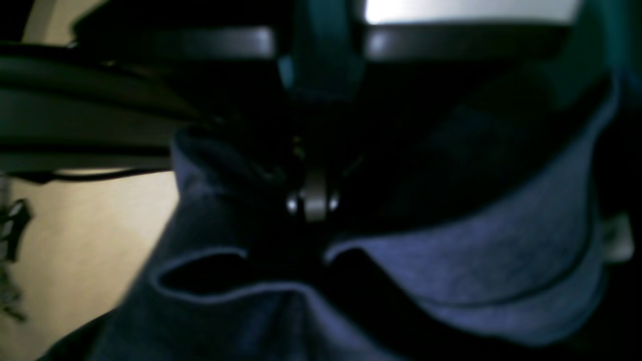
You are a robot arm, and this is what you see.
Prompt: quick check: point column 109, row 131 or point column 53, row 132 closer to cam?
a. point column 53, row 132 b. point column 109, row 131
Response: a

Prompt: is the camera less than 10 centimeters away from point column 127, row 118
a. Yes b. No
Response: b

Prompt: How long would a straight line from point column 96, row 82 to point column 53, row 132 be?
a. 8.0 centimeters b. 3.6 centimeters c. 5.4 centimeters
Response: b

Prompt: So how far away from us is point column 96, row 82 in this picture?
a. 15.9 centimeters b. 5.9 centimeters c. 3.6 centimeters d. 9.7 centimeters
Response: a

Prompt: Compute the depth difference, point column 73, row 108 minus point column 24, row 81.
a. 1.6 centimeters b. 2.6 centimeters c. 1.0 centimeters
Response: b

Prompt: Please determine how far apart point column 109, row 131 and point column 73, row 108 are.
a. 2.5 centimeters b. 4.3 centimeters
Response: a

